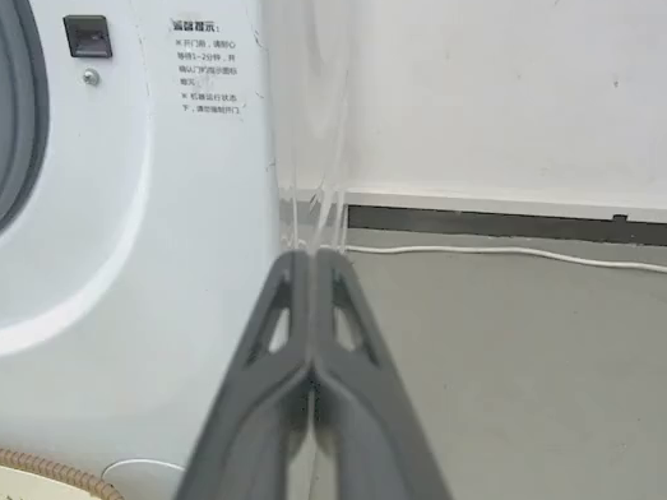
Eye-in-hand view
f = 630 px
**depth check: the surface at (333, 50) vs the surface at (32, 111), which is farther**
the surface at (333, 50)

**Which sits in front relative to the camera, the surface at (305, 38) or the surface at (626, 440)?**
the surface at (305, 38)

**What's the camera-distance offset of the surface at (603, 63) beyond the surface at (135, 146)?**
462mm

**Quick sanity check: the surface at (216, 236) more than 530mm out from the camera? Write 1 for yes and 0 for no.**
0

